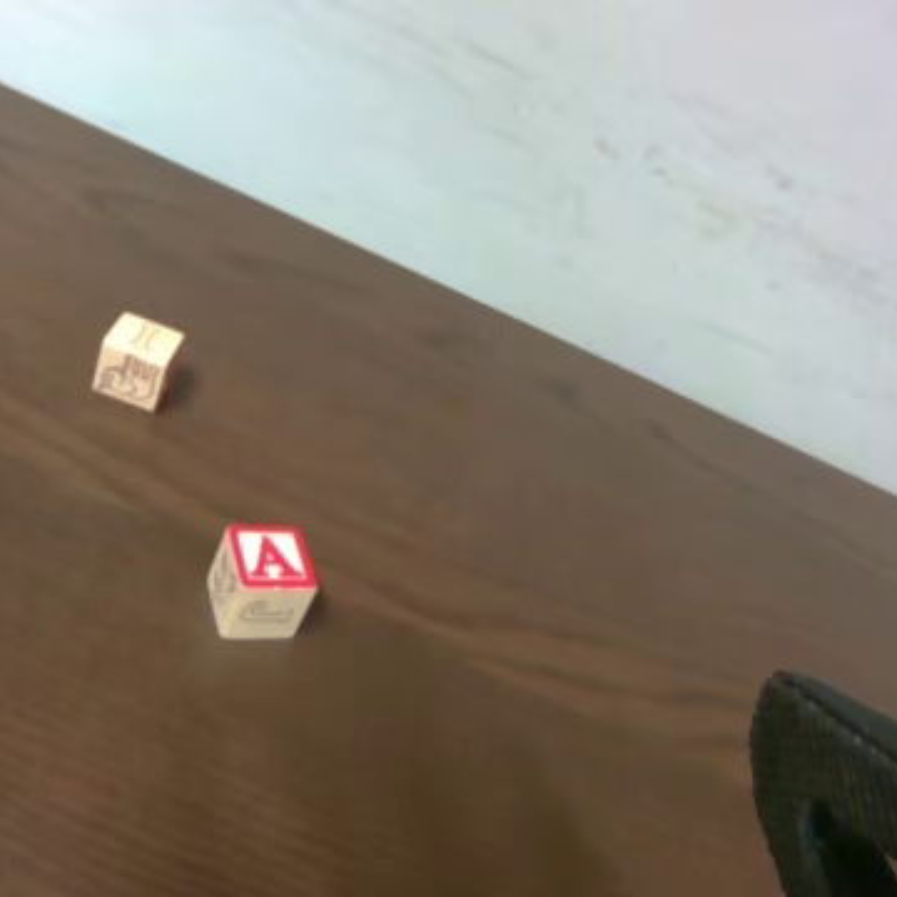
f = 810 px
**Question:** Based on this wrist cam shot, is the block at (x=262, y=569) left of where the TCP is now? Write 1 for yes and 0 for no.
**Answer:** 1

**Question:** how far in front of the tool tip is the block at (x=262, y=569), along the approach
[cm] Leave out the unit.
**Answer:** 17.2

